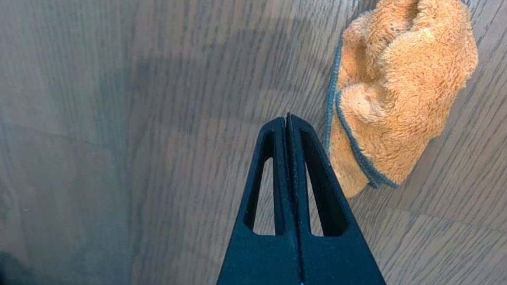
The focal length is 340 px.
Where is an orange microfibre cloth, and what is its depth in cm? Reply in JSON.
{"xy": [406, 57], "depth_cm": 19.9}
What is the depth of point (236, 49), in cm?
26.6
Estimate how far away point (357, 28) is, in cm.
23.1
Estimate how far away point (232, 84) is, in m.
0.279
